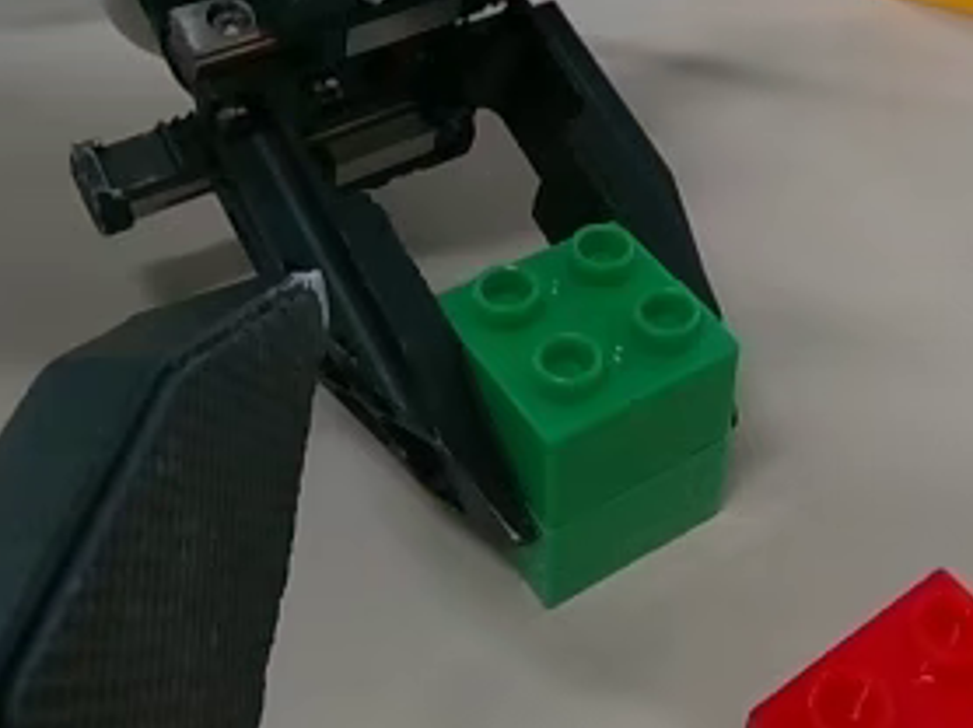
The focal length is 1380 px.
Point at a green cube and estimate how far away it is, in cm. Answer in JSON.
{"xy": [593, 397], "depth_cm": 17.6}
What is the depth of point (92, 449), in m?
0.069
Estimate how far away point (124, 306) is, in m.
0.229
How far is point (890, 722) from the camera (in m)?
0.144
